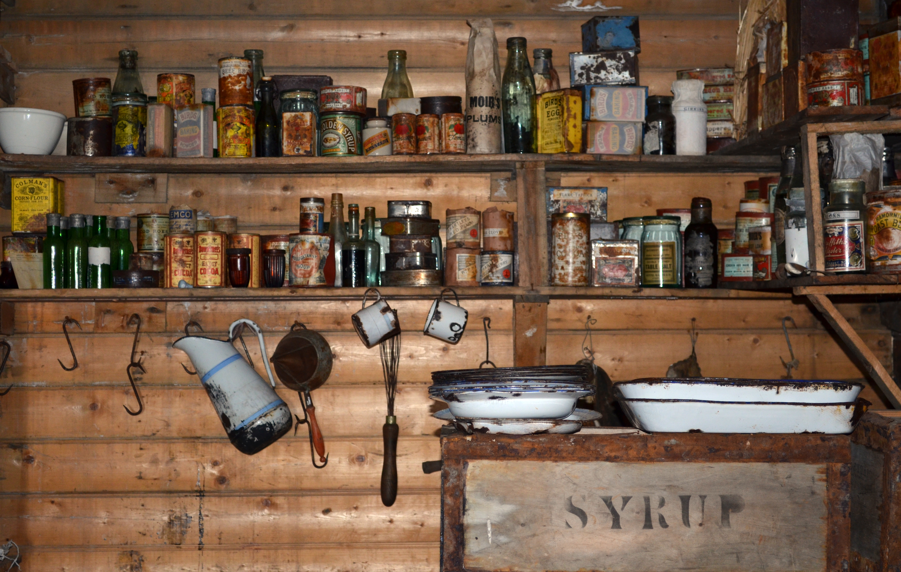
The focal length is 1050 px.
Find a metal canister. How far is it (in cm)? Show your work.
Location: (570, 249)
Edge pixels: (570, 212), (570, 285)
Size in the image = 285 − 212 = 73 px
Physical size ≈ 16.7 cm
Depth = focal length × physical size ÷ size in the image = 1050 × 16.7 ÷ 73 = 240.2 cm
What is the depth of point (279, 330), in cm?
259.3
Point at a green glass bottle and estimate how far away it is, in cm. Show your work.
Location: (371, 248)
Edge pixels: (369, 206), (373, 285)
Size in the image = √((373 − 369)² + (285 − 206)²) = 79 px
Physical size ≈ 18.6 cm
Depth = focal length × physical size ÷ size in the image = 1050 × 18.6 ÷ 79 = 247.2 cm
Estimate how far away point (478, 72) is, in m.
2.42
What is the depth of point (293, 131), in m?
2.40
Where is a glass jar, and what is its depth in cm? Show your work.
Location: (661, 252)
Edge pixels: (661, 216), (661, 287)
Size in the image = 287 − 216 = 71 px
Physical size ≈ 16.3 cm
Depth = focal length × physical size ÷ size in the image = 1050 × 16.3 ÷ 71 = 241.1 cm
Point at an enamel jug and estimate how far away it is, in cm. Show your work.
Location: (239, 391)
Edge pixels: (203, 337), (271, 443)
Size in the image = √((271 − 203)² + (443 − 337)²) = 126 px
Physical size ≈ 29.2 cm
Depth = focal length × physical size ÷ size in the image = 1050 × 29.2 ÷ 126 = 243.3 cm
